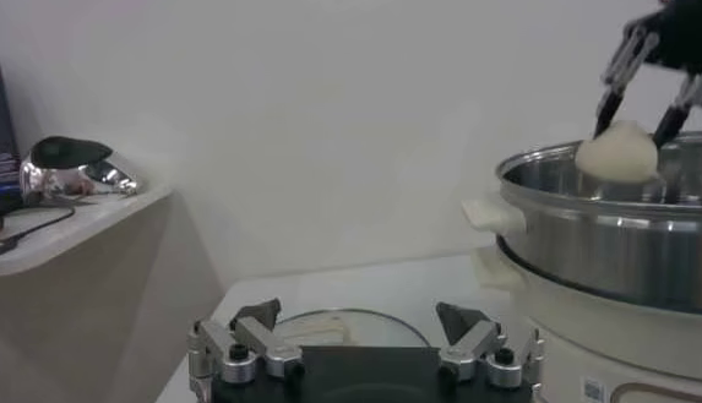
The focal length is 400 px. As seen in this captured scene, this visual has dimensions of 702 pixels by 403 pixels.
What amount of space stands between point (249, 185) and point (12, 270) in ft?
1.245

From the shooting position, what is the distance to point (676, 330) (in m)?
0.267

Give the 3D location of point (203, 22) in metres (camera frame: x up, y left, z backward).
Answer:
(0.294, 0.242, -0.662)

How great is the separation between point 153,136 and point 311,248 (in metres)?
0.349

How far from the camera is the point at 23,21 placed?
671 millimetres

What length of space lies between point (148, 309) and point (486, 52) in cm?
80.1

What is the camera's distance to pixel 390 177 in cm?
72.1

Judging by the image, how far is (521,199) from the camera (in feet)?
1.113

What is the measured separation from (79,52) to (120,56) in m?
0.073

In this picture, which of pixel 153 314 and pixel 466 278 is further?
pixel 153 314

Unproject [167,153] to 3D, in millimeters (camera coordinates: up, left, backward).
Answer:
(86, 332, -723)

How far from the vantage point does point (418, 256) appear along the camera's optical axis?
758mm

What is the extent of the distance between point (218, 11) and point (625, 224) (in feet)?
2.116

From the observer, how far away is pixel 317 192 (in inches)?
28.88

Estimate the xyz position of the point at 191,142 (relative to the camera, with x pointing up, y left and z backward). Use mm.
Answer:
(105, 284, -716)

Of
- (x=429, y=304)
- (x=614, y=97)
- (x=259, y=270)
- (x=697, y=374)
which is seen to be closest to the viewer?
(x=697, y=374)

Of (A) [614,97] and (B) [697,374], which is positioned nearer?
(B) [697,374]

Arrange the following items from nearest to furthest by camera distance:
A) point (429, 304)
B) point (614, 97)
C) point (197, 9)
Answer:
point (614, 97), point (429, 304), point (197, 9)

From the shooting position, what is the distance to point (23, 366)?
2.828 feet

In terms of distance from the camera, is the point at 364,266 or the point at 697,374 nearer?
the point at 697,374

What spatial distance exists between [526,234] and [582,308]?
70 millimetres

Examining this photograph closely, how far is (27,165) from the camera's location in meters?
0.657

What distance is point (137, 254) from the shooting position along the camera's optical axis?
2.555 ft
